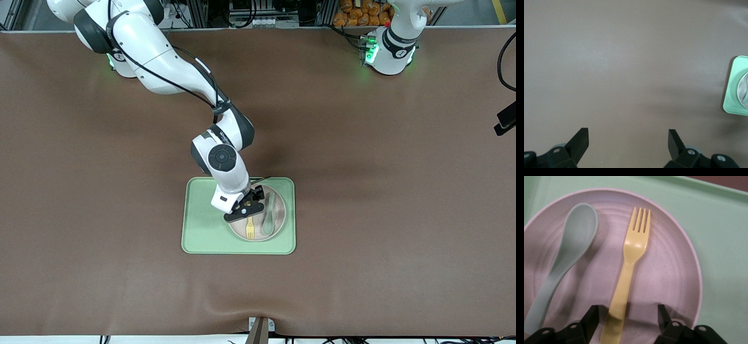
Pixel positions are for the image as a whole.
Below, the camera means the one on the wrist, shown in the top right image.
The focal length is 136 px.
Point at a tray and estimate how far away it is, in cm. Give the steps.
Location: (734, 84)
Edge pixels: (735, 58), (735, 113)
Apparent span = 113 - 58 = 55 px
True span: about 25.6 cm
Depth = focal length * true span / apparent span = 136 * 25.6 / 55 = 63.3 cm
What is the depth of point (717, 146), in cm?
64.9
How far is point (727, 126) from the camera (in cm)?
63.9
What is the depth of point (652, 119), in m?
0.641
